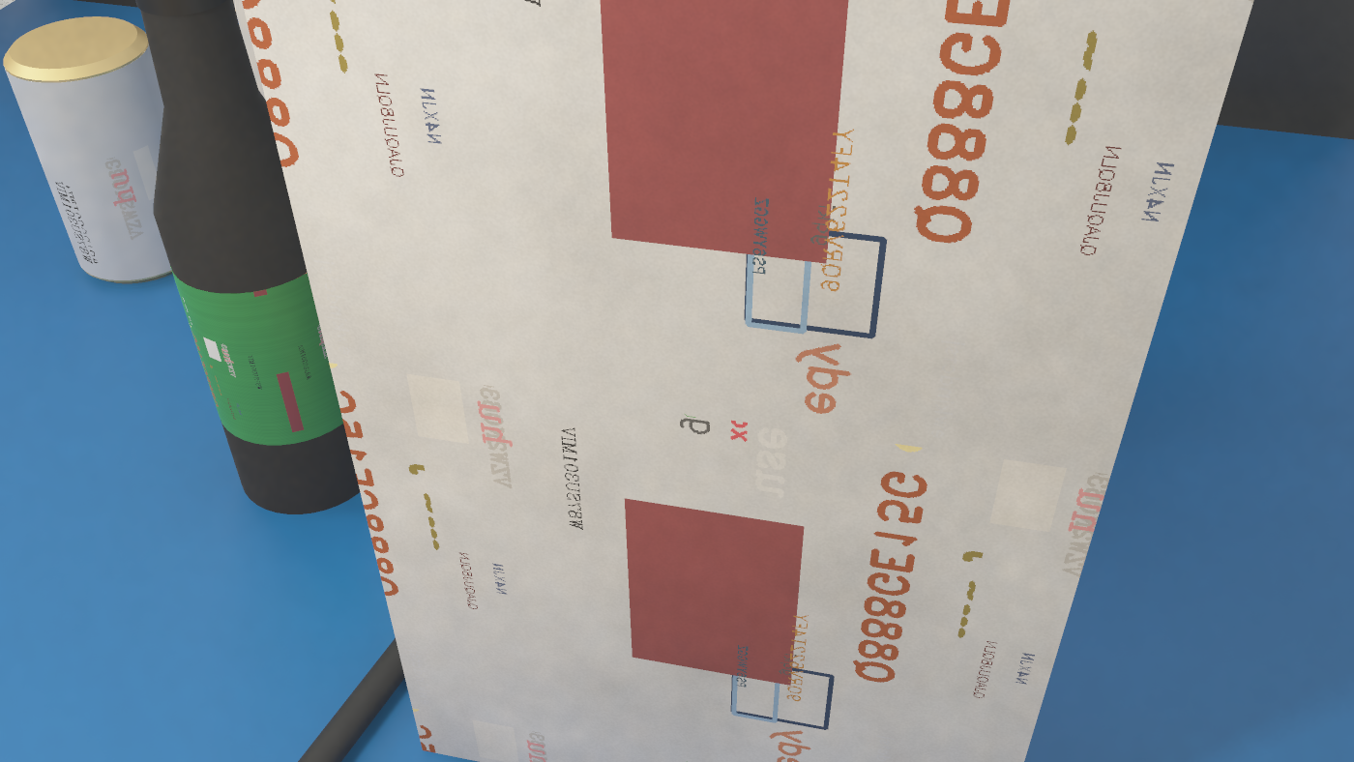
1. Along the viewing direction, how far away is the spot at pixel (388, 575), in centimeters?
37.7 centimetres
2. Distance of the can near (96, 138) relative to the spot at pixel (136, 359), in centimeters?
10.7 centimetres
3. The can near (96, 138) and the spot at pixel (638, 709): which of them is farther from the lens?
the can near (96, 138)
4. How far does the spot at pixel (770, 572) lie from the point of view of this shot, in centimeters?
33.8 centimetres
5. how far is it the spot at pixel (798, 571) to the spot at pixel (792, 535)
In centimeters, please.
1.4 centimetres
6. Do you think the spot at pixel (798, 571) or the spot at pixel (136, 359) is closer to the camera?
the spot at pixel (798, 571)
